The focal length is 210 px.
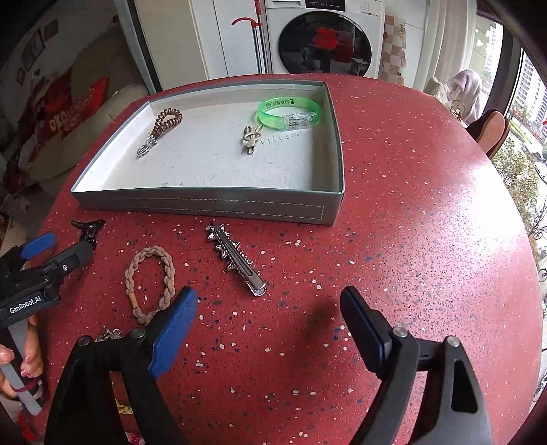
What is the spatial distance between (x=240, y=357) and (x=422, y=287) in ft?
0.444

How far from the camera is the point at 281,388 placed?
10.1cm

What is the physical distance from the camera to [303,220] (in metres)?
0.150

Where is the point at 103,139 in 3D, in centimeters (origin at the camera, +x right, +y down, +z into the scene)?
(-33.9, -19.4, 30.3)

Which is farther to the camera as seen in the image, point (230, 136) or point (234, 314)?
point (230, 136)

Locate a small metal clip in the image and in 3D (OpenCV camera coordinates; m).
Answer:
[251,137], at (-0.017, -0.101, 0.204)

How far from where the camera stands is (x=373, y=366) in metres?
0.063

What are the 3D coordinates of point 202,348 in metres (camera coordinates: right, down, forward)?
(-0.042, 0.074, 0.116)

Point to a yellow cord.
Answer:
[123, 409]

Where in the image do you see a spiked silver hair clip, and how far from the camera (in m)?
(236,260), 0.136 m

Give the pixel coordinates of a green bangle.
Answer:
(291, 113)

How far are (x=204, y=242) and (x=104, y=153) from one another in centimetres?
21.9

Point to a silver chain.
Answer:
(108,334)

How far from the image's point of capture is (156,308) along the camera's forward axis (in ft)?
0.430

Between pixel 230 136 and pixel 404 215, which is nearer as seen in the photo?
pixel 404 215

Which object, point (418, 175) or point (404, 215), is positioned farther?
point (418, 175)

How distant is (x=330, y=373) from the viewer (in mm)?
102

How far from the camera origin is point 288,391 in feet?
0.325

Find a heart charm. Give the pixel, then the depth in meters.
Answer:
(164, 127), 0.228 meters

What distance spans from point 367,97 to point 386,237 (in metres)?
0.267

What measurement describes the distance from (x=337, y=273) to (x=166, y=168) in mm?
196

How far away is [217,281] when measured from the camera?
139 millimetres

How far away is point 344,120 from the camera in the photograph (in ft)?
0.741
